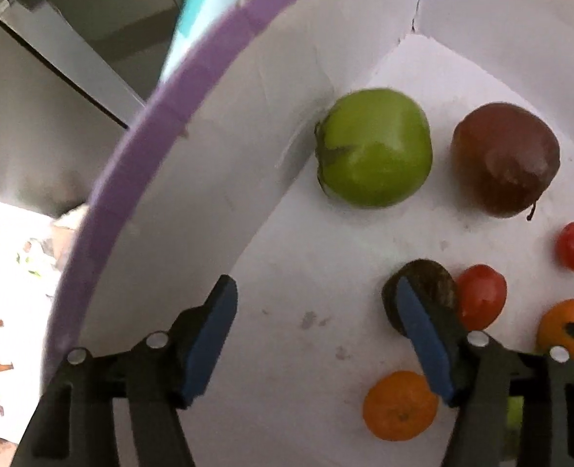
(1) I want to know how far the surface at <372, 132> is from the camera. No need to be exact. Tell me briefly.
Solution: The surface at <372, 132> sits about 5in away.
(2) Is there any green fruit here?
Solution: Yes, there is green fruit in view.
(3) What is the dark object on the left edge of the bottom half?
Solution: A black gripper finger
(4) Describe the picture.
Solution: A black gripper reaches into a white container with a purple rim that holds several round, fruit-like objects in various colours.
